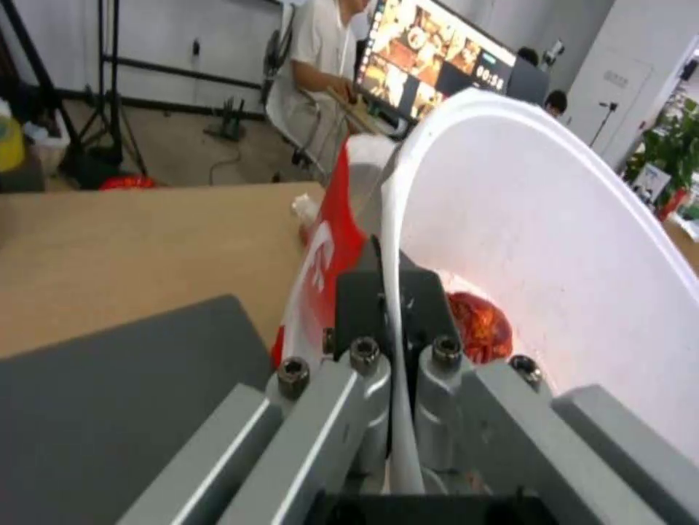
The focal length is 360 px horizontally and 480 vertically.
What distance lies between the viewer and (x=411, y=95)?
150.1 centimetres

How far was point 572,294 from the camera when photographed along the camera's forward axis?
220 mm

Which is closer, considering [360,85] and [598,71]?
[360,85]

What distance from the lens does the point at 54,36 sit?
7.220ft

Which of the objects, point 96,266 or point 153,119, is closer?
point 96,266

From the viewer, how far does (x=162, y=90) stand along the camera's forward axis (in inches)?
106.74

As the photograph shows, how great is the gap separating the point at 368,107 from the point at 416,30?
0.312 meters

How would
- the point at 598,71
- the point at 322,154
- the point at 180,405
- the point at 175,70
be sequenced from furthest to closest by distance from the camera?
1. the point at 598,71
2. the point at 175,70
3. the point at 322,154
4. the point at 180,405

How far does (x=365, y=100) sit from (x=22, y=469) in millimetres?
1693

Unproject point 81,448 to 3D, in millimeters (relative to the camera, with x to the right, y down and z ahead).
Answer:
(-283, 146, 369)

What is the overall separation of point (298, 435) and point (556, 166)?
0.640 feet

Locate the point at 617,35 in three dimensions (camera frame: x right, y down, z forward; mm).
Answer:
(3360, -2135, 4375)

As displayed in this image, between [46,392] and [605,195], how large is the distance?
538mm

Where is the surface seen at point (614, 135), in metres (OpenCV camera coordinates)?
(3.424, -1.229, 4.507)

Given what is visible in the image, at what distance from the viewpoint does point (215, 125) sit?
9.894 ft

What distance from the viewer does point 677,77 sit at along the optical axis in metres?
4.228

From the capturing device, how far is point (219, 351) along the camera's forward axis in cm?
51.6

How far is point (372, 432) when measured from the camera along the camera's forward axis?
0.314 feet

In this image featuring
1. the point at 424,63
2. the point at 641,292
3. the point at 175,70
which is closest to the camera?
the point at 641,292

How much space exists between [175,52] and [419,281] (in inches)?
123.74

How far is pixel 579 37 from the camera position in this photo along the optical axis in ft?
15.188

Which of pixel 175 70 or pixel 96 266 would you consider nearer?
pixel 96 266

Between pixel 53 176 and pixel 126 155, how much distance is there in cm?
42.3
